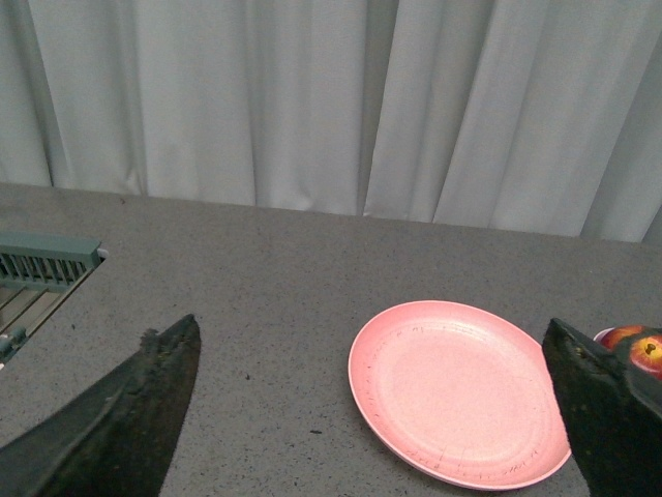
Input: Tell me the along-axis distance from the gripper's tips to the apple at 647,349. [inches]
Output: around 9.0 in
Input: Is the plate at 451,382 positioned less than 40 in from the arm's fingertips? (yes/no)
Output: yes
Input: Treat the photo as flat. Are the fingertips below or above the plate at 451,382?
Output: above
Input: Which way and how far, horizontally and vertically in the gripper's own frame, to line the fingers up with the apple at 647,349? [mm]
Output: right by 307 mm, down by 220 mm
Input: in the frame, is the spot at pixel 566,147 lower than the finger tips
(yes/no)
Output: no
